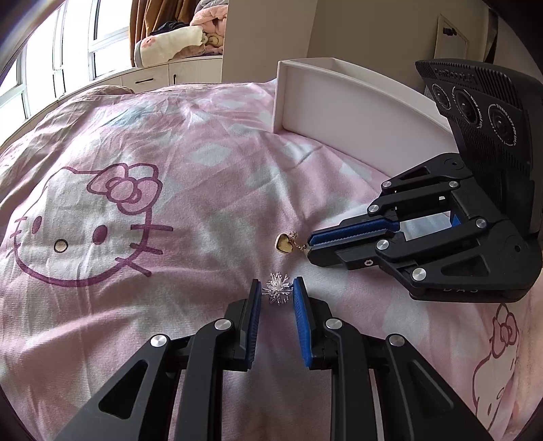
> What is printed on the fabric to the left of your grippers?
A cartoon cat-like face with a bow
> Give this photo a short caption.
Robot grippers handling tiny jewellery-like pieces on a bed
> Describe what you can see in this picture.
Two black grippers are working over a pink sheet with a cartoon print, one holding a small silver spiky piece and the other a small gold-coloured piece, with a white box behind them.
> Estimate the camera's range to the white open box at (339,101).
186 millimetres.
